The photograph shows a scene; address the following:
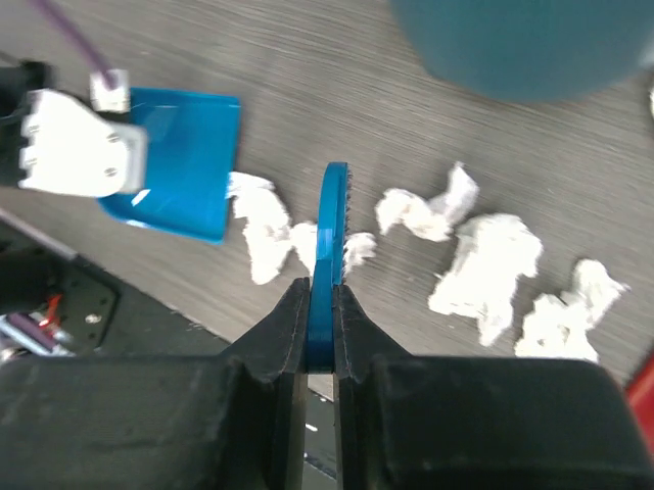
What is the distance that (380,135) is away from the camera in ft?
1.072

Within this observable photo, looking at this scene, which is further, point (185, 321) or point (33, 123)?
point (185, 321)

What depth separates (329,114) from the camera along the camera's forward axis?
1.107 feet

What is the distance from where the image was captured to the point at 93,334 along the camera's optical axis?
41.1 cm

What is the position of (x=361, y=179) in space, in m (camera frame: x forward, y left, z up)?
(0.332, -0.027, 0.054)

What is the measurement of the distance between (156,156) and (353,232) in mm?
196

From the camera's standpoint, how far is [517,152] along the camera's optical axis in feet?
0.983

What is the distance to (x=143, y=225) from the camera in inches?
14.66

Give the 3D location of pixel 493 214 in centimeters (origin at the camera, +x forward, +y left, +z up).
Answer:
(30.6, -12.6, 2.3)

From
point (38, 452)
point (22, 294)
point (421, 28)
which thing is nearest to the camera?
point (38, 452)

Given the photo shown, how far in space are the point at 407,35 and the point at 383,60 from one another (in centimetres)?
2.6

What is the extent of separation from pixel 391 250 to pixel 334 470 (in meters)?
0.199

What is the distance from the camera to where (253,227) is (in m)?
0.346

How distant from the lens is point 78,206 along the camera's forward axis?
415 millimetres

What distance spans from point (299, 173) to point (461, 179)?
13.4 centimetres

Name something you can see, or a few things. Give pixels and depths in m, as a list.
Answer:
- thin blue brush [332, 231]: 0.171 m

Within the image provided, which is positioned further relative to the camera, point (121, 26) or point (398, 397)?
point (121, 26)

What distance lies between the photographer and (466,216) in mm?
312
